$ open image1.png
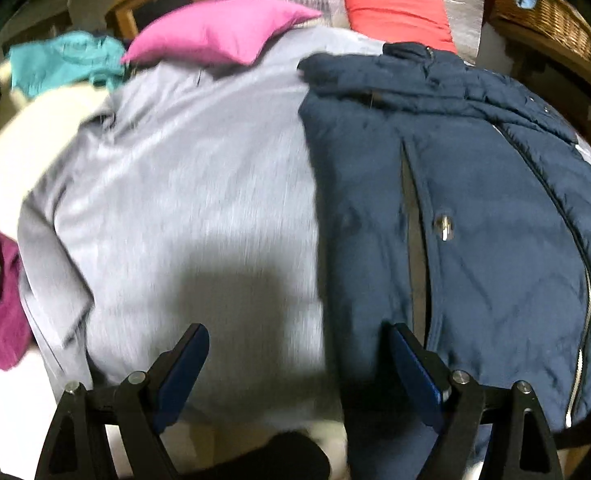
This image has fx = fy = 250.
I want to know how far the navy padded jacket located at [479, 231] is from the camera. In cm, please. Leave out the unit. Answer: 13
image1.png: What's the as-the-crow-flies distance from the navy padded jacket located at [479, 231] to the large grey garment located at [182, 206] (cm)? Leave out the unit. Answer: 23
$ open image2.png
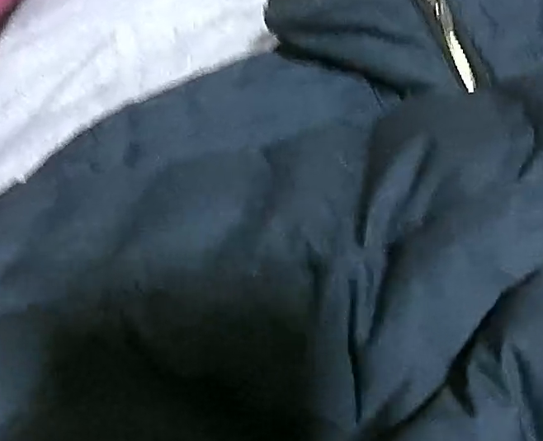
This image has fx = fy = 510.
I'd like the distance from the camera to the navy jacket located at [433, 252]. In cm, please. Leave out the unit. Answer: 12
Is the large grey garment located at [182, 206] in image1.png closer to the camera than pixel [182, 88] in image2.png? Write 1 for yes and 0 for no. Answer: 1
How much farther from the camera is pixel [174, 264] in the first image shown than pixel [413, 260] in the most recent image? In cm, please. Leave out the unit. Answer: 5
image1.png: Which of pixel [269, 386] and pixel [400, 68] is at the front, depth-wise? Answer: pixel [269, 386]
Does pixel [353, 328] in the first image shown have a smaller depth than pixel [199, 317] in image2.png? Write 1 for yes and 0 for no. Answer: 1
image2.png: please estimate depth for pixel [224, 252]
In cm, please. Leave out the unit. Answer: 15
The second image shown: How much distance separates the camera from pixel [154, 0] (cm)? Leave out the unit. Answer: 38
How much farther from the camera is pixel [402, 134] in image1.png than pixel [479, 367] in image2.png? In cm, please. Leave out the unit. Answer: 9
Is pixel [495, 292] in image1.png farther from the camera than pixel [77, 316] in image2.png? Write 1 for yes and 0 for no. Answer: 0
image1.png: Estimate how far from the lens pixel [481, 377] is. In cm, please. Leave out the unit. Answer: 9
